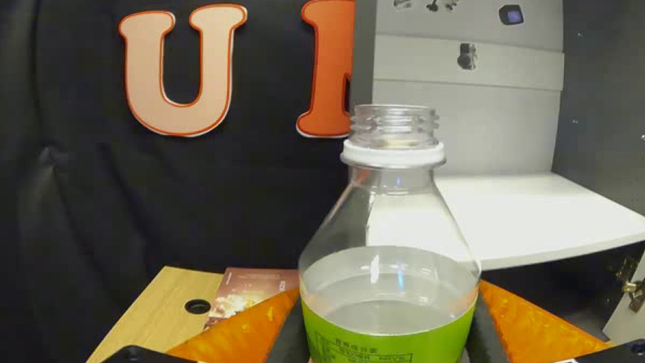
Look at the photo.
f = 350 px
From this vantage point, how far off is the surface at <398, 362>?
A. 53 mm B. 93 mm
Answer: B. 93 mm
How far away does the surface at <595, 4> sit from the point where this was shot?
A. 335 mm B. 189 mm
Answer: A. 335 mm
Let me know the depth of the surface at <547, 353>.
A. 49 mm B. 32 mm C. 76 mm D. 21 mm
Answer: C. 76 mm
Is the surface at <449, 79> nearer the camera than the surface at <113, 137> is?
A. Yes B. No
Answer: A. Yes
